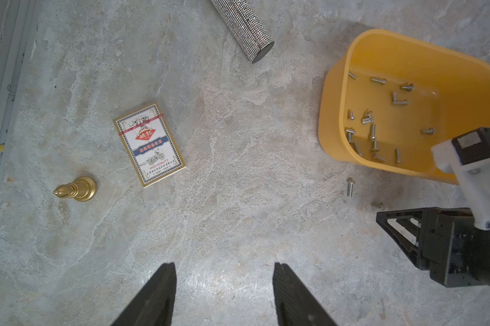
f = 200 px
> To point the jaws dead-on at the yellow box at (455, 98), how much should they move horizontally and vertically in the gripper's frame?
366 millimetres to the right / 24 millimetres up.
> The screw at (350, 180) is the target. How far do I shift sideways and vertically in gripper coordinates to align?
184 millimetres to the right / 76 millimetres down.
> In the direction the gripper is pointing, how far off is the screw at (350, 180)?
187 millimetres.
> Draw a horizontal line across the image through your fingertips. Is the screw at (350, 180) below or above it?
Above.
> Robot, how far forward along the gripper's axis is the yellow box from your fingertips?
260 millimetres.
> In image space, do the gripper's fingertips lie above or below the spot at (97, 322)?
Above.
